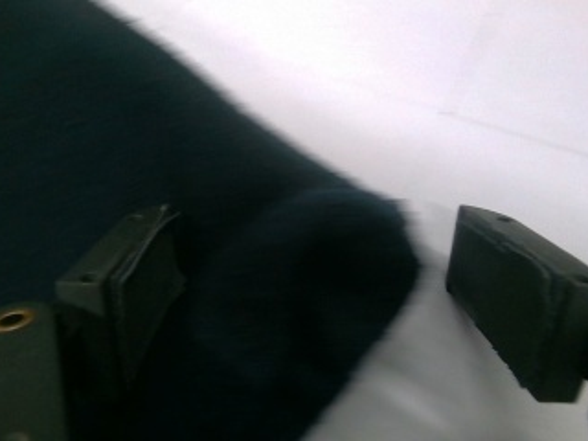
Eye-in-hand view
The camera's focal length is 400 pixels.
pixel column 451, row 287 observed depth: 9 centimeters
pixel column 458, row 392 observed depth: 9 centimeters
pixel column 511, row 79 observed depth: 14 centimeters
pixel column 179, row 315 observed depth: 9 centimeters
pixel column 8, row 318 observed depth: 6 centimeters
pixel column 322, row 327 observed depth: 8 centimeters
